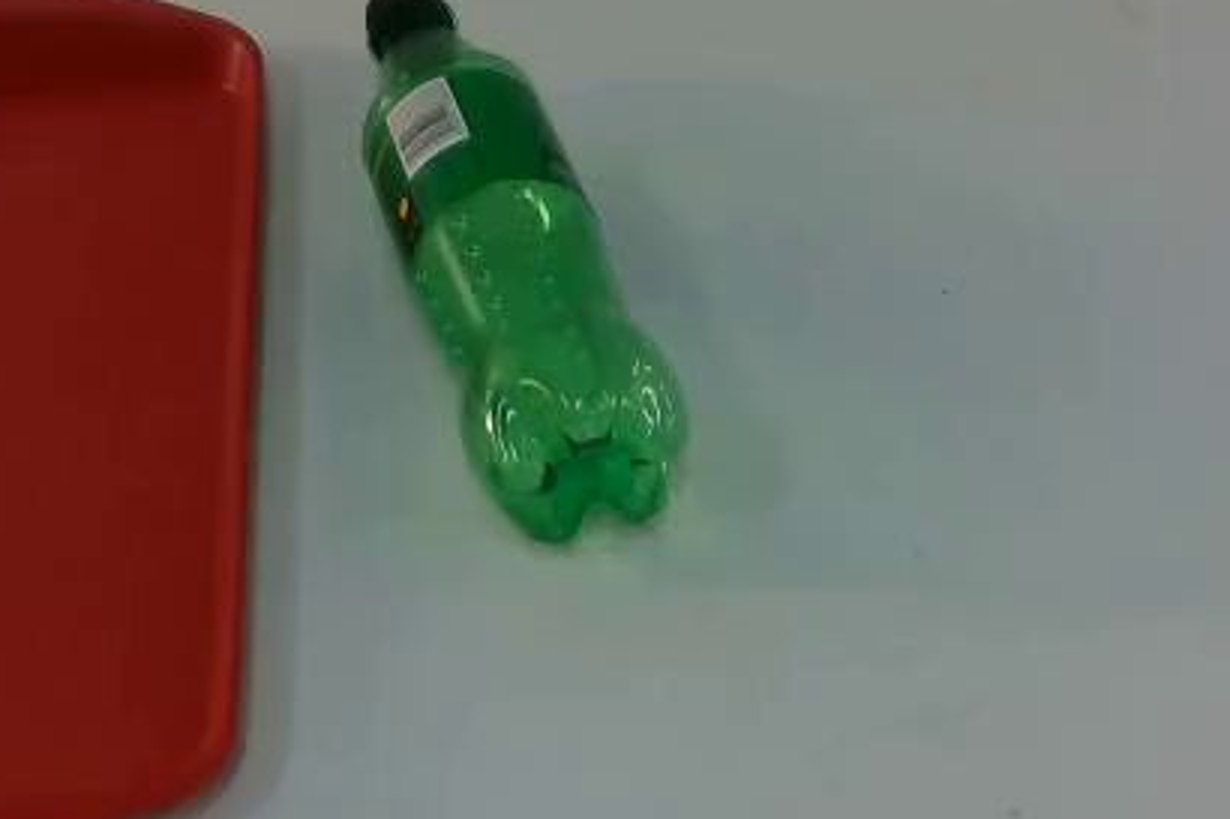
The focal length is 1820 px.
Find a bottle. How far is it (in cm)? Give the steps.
Pixel: (571, 415)
Edge pixels: (420, 298), (596, 213)
Span in the image = √((596 − 420)² + (298 − 213)²) = 195 px
Real span ≈ 5.7 cm
Distance from the camera = focal length × real span / span in the image = 1820 × 5.7 / 195 = 53.2 cm
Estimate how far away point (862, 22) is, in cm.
67.9
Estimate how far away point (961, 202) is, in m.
0.608
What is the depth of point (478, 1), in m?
0.703
